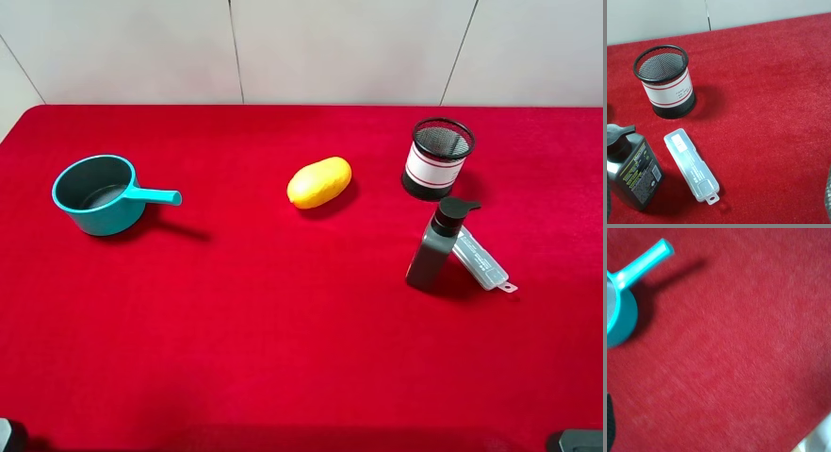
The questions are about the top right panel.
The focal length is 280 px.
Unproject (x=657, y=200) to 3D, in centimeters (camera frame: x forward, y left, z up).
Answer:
(38.8, 8.6, -12.2)

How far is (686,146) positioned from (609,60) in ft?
1.103

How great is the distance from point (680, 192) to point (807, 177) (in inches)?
6.87

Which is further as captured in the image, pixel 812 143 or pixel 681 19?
pixel 681 19

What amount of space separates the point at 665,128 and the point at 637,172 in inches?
6.16

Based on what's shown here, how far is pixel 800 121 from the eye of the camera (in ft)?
1.502

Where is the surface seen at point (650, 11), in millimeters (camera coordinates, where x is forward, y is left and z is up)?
(637, 156, 228)

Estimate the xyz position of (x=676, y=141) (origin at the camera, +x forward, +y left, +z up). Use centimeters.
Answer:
(43.7, 6.8, -4.6)

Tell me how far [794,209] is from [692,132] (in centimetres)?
19.6

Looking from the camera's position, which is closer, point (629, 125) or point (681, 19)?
point (629, 125)

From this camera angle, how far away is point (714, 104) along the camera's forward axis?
505mm

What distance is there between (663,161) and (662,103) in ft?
0.313

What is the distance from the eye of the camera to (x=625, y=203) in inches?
14.63

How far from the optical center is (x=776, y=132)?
0.448 m

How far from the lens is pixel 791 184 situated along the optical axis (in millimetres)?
385

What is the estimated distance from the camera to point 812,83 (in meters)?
0.512

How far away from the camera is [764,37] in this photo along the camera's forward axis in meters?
0.624

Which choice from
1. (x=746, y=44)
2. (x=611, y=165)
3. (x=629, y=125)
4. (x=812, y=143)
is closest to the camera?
(x=611, y=165)

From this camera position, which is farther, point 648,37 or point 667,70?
point 648,37

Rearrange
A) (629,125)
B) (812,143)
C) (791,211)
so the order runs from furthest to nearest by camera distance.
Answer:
(629,125) > (812,143) > (791,211)

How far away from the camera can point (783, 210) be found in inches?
14.22

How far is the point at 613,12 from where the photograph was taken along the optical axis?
2.072ft

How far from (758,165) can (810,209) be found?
88mm
